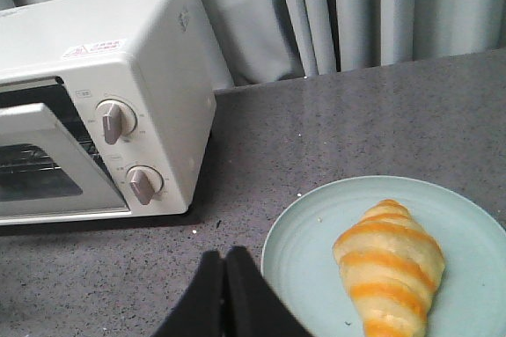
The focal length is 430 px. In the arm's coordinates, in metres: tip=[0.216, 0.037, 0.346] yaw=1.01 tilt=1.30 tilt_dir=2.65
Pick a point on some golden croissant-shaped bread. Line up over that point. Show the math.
Golden croissant-shaped bread: pixel (392, 263)
Where the gripper would land: below the picture
Error right in the picture: about 0.080 m
Error up in the picture: about 0.140 m
Picture right, in the arm's axes = (cos(yaw), sin(yaw)) = (cos(1.01), sin(1.01)) = (0.532, 0.847)
Picture up, in the arm's axes = (-sin(yaw), cos(yaw)) = (-0.847, 0.532)
Move = error right * picture right + error up * picture up = 0.080 * (0.532, 0.847) + 0.140 * (-0.847, 0.532) = (-0.076, 0.142) m
Goal = tip + move = (0.216, 0.037) + (-0.076, 0.142) = (0.140, 0.179) m
Distance to move = sqrt((-0.076)^2 + 0.142^2) = 0.161 m
Lined up before moving (within 0.02 m)? 0.161 >= 0.02, so no
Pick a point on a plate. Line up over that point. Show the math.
Plate: pixel (467, 313)
Where the gripper would land: below the picture
Error right in the picture: about 0.127 m
Error up in the picture: about 0.116 m
Picture right, in the arm's axes = (cos(yaw), sin(yaw)) = (cos(1.01), sin(1.01)) = (0.532, 0.847)
Picture up, in the arm's axes = (-sin(yaw), cos(yaw)) = (-0.847, 0.532)
Move = error right * picture right + error up * picture up = 0.127 * (0.532, 0.847) + 0.116 * (-0.847, 0.532) = (-0.031, 0.169) m
Goal = tip + move = (0.216, 0.037) + (-0.031, 0.169) = (0.185, 0.206) m
Distance to move = sqrt((-0.031)^2 + 0.169^2) = 0.172 m
Lined up before moving (within 0.02 m)? 0.172 >= 0.02, so no
